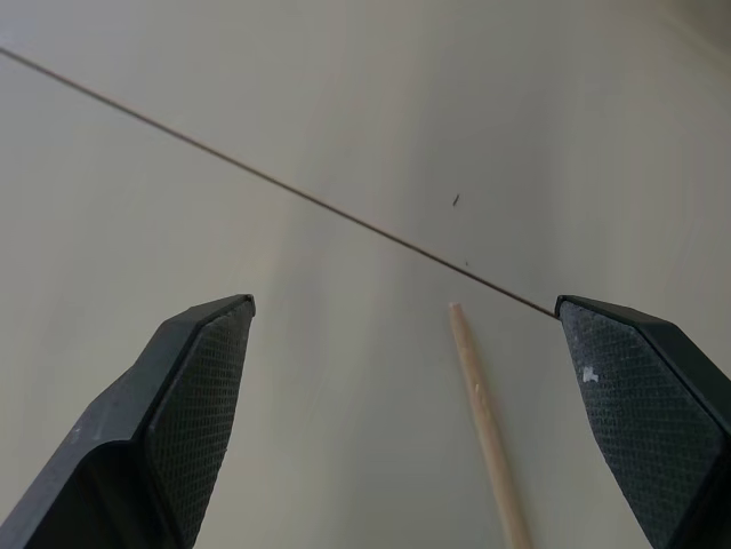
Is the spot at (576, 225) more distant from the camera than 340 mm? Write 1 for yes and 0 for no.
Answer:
0
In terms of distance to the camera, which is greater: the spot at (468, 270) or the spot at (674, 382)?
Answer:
the spot at (468, 270)
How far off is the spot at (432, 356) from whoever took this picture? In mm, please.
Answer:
146 mm
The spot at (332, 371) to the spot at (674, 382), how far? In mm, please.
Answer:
92 mm
